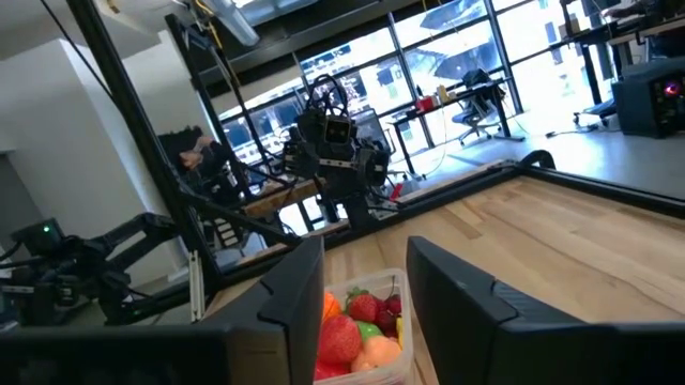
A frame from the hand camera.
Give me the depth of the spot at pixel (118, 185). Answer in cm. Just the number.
366.9
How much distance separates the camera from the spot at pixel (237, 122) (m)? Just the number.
3.920
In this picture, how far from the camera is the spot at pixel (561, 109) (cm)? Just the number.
411.8
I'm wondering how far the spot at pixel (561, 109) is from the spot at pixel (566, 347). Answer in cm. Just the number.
492.2
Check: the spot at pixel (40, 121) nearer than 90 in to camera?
no
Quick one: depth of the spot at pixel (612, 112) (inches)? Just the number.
127.3
